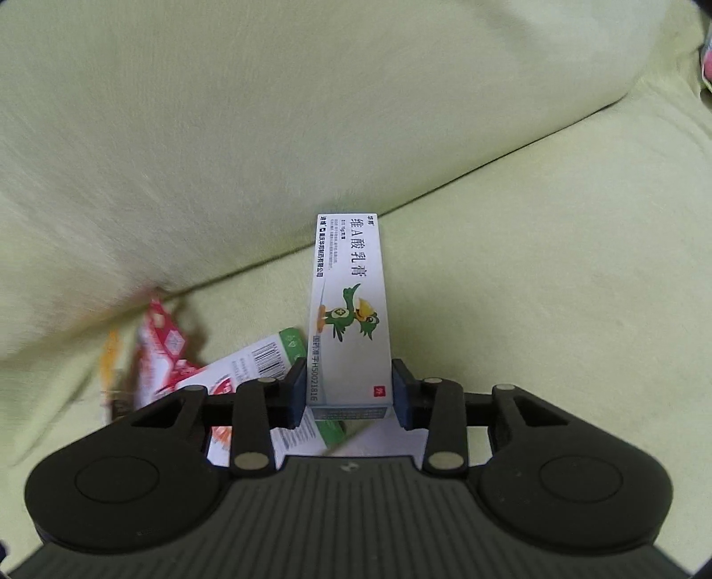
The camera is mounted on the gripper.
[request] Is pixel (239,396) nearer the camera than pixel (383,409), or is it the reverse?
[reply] The closer one is pixel (239,396).
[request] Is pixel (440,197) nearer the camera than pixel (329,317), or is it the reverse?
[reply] The closer one is pixel (329,317).
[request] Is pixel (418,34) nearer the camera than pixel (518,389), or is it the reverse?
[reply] The closer one is pixel (518,389).
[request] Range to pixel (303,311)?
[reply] Somewhere near 19.6cm.
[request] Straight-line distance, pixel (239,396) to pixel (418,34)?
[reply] approx 19.5cm
